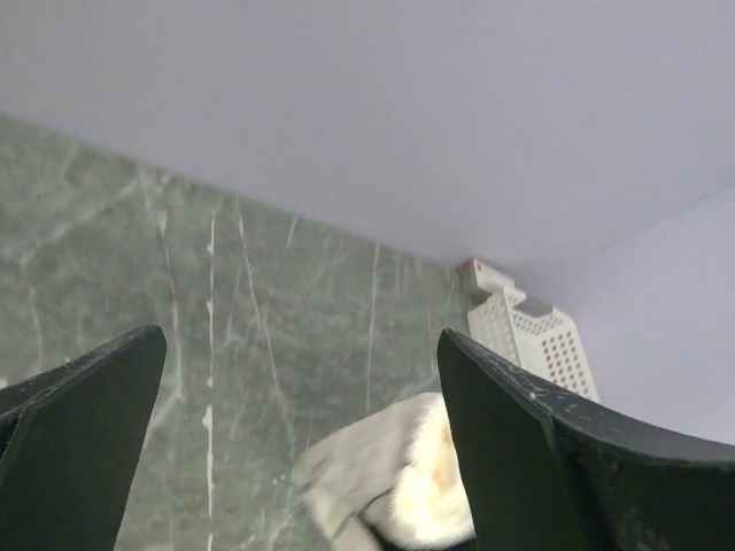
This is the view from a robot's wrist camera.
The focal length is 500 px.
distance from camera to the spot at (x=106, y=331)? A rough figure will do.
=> About 0.43 m.
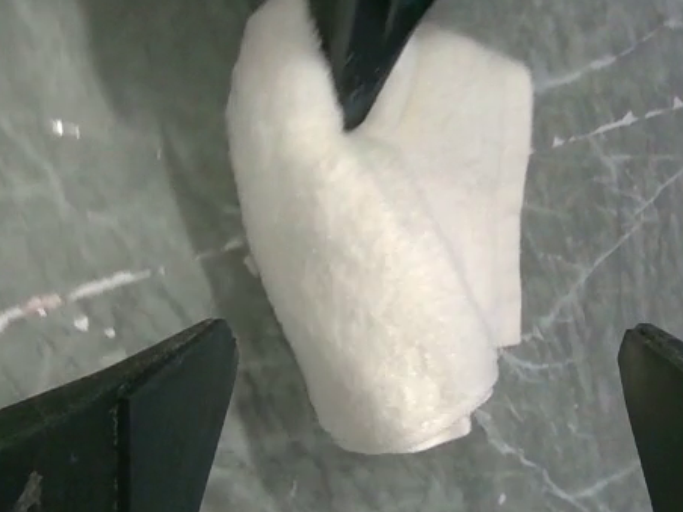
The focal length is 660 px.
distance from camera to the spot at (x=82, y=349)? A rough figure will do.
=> About 0.21 m.
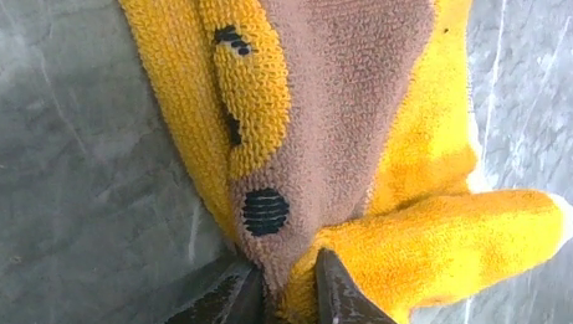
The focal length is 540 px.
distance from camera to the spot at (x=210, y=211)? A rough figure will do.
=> About 0.14 m.
